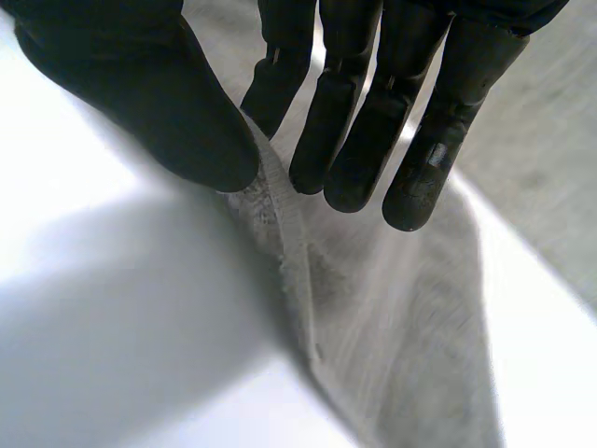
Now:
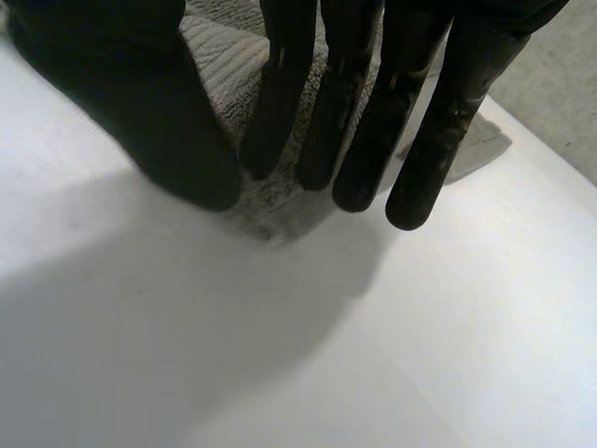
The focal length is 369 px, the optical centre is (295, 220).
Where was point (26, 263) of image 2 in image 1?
out of view
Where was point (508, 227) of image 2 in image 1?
out of view
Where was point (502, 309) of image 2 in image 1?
out of view
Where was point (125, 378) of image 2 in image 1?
out of view
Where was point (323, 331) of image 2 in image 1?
out of view
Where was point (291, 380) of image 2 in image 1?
out of view
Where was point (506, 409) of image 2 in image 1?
out of view
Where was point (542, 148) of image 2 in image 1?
[578, 308]
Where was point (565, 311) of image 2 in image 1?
out of view
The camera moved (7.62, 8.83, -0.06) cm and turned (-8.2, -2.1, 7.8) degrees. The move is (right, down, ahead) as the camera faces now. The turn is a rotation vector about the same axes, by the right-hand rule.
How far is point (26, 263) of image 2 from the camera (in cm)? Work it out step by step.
Same point in image 1: out of view, so can't triangulate
Depth ≈ 9.5 cm
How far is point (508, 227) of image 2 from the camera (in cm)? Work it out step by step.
Same point in image 1: out of view, so can't triangulate
Depth ≈ 23.8 cm
